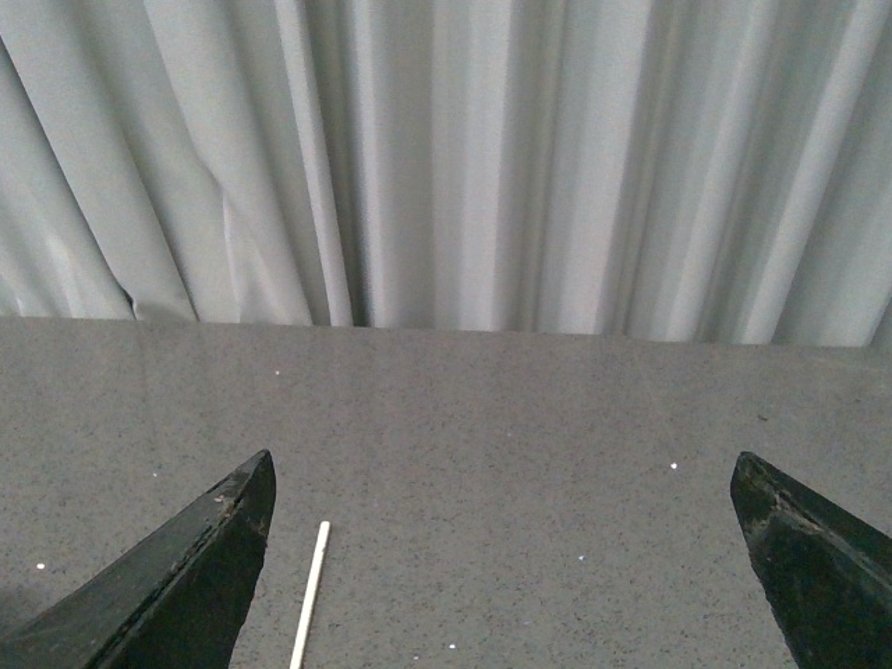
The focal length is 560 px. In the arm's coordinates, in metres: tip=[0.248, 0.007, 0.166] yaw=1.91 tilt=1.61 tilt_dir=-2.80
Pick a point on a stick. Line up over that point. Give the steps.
Stick: pixel (324, 528)
Going straight down, the gripper lands: below the image
Error right in the image ≈ -0.112 m
Error up in the image ≈ 0.240 m
Image right, in the arm's axes = (cos(yaw), sin(yaw)) = (cos(1.91), sin(1.91)) = (-0.333, 0.943)
Image up, in the arm's axes = (-sin(yaw), cos(yaw)) = (-0.943, -0.333)
Move = error right · image right + error up · image up = -0.112 · (-0.333, 0.943) + 0.240 · (-0.943, -0.333) = (-0.189, -0.186) m
Target = tip + move = (0.248, 0.007) + (-0.189, -0.186) = (0.059, -0.179) m
Length of the move = √((-0.189)² + (-0.186)²) = 0.265 m
Lined up before moving (within 0.02 m)? 0.265 ≥ 0.02, so no
